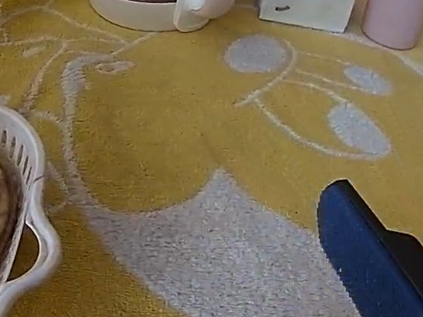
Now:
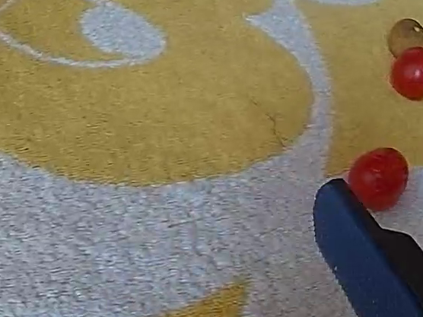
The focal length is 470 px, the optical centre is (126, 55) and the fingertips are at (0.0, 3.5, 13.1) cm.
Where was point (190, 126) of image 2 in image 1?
[408, 215]
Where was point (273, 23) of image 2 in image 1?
out of view
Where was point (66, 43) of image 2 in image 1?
[318, 132]
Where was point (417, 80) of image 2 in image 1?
out of view
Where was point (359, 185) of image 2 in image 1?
out of view
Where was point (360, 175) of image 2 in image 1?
out of view
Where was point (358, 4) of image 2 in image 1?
out of view
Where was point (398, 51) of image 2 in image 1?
out of view
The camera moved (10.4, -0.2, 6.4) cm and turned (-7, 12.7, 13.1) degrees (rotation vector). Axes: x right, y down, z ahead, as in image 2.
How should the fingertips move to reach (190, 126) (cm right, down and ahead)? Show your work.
In image 1: (408, 215)
Lens distortion: too large to triangulate
Estimated depth: about 22.3 cm
Right of the camera = (x - centre x) * depth / focal length = (190 - 126) * 22.3 / 470 = 3.0 cm
Down from the camera = (y - centre y) * depth / focal length = (126 - 55) * 22.3 / 470 = 3.4 cm
Offset = (right, down, depth) - fingertips = (3.0, 3.4, 22.3) - (0.0, 3.5, 13.1) = (3.0, -0.1, 9.2) cm
Between the fingers? no
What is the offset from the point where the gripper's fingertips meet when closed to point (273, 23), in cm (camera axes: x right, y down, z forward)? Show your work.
In image 1: out of view, so can't triangulate
Estimated depth: about 28.1 cm
Right of the camera: about 9.1 cm
Down from the camera: about -2.0 cm
Offset = (right, down, depth) - fingertips = (9.1, -2.0, 28.1) - (0.0, 3.5, 13.1) = (9.1, -5.5, 15.0) cm
Between the fingers? no
